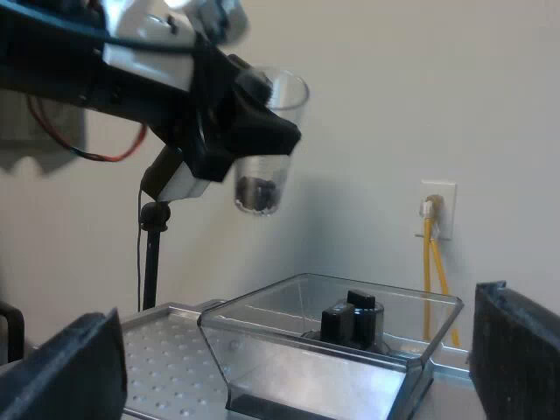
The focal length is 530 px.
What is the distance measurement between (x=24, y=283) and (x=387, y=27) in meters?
1.432

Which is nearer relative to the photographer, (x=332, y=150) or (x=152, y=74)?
(x=152, y=74)

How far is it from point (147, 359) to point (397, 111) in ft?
2.993

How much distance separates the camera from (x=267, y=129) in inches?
13.91

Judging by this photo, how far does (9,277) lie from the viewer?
6.121 feet

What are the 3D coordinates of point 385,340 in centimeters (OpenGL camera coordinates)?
(7.3, -9.1, -40.3)

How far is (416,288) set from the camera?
1168mm

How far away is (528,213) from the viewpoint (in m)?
1.058

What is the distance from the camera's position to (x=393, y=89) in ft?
3.829

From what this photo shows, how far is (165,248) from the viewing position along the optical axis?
150.5cm

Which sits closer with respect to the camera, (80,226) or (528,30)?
(528,30)

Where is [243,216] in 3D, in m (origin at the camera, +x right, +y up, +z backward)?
(-0.114, 0.008, -1.375)

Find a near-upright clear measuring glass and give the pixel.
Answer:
(260, 183)

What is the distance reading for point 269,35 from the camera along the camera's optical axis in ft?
4.277

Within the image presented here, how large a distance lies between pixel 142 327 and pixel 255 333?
19.6cm

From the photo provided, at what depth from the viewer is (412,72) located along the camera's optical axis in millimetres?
1145

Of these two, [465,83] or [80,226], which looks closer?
[465,83]

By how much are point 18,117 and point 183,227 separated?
0.730m

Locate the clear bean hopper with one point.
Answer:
(411, 302)
